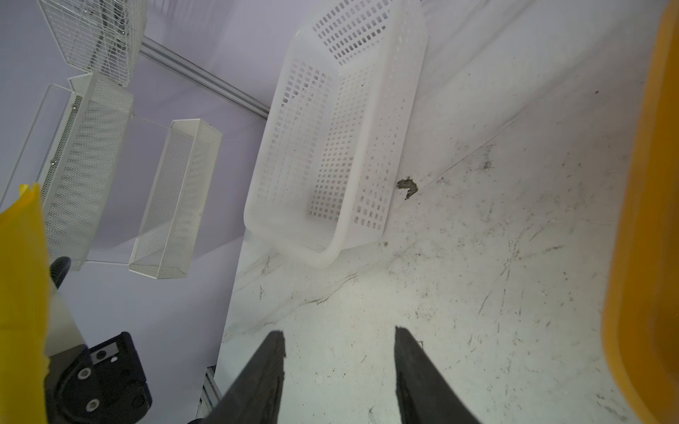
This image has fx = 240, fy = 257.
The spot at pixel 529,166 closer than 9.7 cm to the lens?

no

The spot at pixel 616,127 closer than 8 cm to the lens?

no

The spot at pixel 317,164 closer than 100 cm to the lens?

yes

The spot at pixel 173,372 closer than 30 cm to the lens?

no

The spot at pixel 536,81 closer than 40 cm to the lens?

yes

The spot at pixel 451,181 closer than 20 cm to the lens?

no

